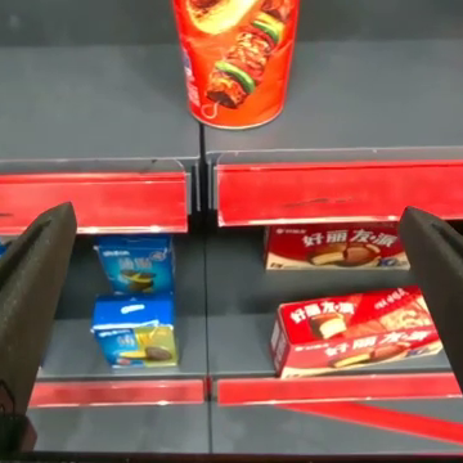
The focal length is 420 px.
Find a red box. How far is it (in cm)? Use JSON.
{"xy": [347, 332], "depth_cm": 52.7}
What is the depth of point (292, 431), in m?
0.901
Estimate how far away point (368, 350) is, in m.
0.561
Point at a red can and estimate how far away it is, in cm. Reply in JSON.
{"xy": [236, 32], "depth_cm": 25.0}
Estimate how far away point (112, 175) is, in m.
0.277
